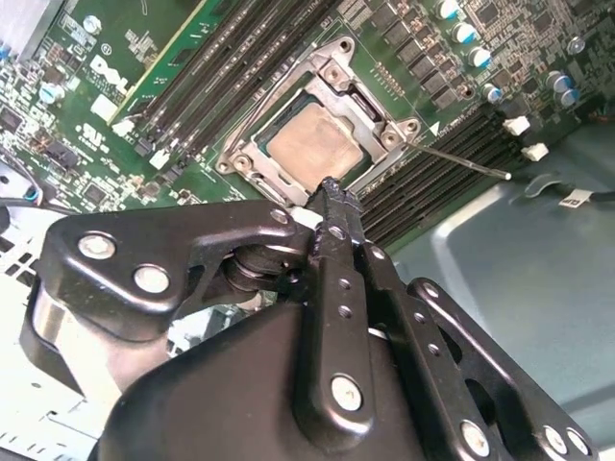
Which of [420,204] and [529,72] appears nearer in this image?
[529,72]

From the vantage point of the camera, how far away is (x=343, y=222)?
0.13 meters

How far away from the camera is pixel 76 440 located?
0.24 m

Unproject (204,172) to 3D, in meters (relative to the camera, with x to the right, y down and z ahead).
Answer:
(-0.060, -0.034, 0.227)

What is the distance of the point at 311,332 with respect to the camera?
0.241 feet

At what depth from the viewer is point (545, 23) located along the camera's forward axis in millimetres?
179

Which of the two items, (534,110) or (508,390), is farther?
(534,110)

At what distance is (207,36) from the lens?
0.18 meters

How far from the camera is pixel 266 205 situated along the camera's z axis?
0.380ft

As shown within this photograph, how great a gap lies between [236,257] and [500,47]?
169mm

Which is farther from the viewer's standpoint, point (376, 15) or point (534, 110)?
point (534, 110)

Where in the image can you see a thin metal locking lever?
[466, 161]

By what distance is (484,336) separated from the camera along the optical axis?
4.17 inches

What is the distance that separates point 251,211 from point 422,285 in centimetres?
5.6

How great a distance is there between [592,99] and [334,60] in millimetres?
137

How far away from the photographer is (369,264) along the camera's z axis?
4.54 inches

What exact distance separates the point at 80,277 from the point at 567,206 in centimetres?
20.8

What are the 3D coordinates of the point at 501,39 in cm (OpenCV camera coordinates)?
(9.5, -9.2, 18.3)
